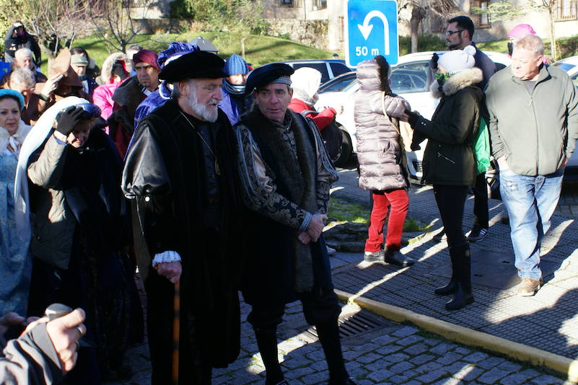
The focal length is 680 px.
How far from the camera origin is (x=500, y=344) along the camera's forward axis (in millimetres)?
4452

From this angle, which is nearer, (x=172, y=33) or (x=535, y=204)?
(x=535, y=204)

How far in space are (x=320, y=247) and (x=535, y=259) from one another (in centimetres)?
235

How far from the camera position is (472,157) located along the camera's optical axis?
530 cm

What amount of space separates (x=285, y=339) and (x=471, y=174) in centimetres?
190

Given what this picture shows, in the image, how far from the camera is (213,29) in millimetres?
38780

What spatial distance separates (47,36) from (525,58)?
3182cm

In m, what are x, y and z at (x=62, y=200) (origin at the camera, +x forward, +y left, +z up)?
(4.14, 1.38, -0.05)

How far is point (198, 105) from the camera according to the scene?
363cm

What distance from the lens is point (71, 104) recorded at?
12.9ft

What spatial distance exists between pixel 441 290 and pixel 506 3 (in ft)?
97.3

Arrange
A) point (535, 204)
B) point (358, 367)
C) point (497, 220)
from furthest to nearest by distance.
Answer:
point (497, 220) > point (535, 204) > point (358, 367)

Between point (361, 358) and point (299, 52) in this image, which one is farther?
point (299, 52)

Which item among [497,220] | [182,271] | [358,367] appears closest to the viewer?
[182,271]

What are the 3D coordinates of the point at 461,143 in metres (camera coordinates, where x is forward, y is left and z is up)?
(5.30, -1.36, 0.38)

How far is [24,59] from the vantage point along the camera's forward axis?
321 inches

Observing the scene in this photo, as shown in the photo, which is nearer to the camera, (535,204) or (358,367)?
(358,367)

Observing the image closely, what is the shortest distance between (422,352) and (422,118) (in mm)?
1861

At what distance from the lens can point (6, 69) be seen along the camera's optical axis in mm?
10192

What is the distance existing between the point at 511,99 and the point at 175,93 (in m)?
2.87

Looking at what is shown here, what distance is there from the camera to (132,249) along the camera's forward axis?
527cm

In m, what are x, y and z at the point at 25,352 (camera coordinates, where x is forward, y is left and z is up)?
(1.96, 0.76, -0.46)

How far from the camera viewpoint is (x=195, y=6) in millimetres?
41589
